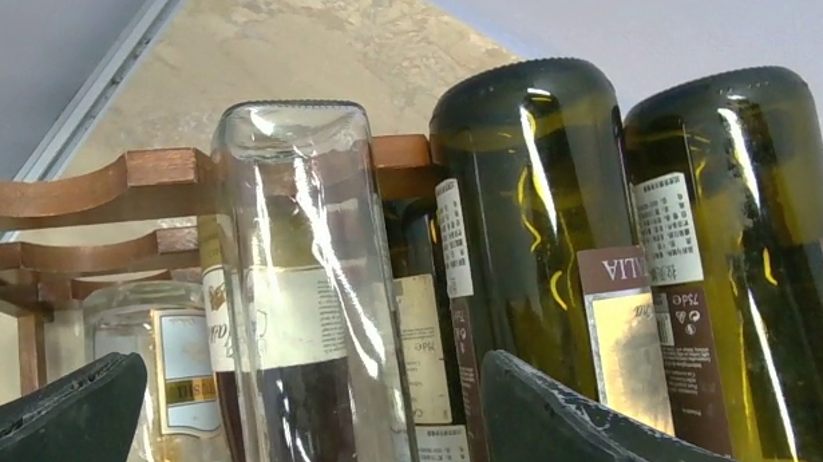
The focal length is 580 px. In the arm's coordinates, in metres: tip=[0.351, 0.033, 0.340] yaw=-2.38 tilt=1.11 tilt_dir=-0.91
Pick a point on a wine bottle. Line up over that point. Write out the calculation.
Wine bottle: at (546, 273)
Going straight down, the gripper lands at: (240, 403)
Error right in the picture: about 0.085 m
Error up in the picture: about 0.036 m
Picture right, in the arm's axes = (cos(yaw), sin(yaw)) = (cos(-2.38), sin(-2.38)) = (-0.724, -0.690)
Picture up, in the arm's axes = (-sin(yaw), cos(yaw)) = (0.690, -0.724)
Move = error right * picture right + error up * picture up = 0.085 * (-0.724, -0.690) + 0.036 * (0.690, -0.724) = (-0.037, -0.085) m
Goal = tip + move = (0.351, 0.033) + (-0.037, -0.085) = (0.314, -0.052) m
Length of the move = sqrt((-0.037)^2 + (-0.085)^2) = 0.093 m
Lined up before the move (within 0.02 m)? 0.093 >= 0.02, so no
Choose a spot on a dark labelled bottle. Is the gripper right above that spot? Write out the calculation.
Dark labelled bottle: at (408, 214)
Going straight down, the gripper lands at: (240, 403)
Error right in the picture: about 0.075 m
Error up in the picture: about 0.094 m
Picture right, in the arm's axes = (cos(yaw), sin(yaw)) = (cos(-2.38), sin(-2.38)) = (-0.724, -0.690)
Picture up, in the arm's axes = (-sin(yaw), cos(yaw)) = (0.690, -0.724)
Move = error right * picture right + error up * picture up = 0.075 * (-0.724, -0.690) + 0.094 * (0.690, -0.724) = (0.011, -0.120) m
Goal = tip + move = (0.351, 0.033) + (0.011, -0.120) = (0.362, -0.087) m
Length of the move = sqrt(0.011^2 + (-0.120)^2) = 0.121 m
Lined up (within 0.02 m)? 0.121 >= 0.02, so no
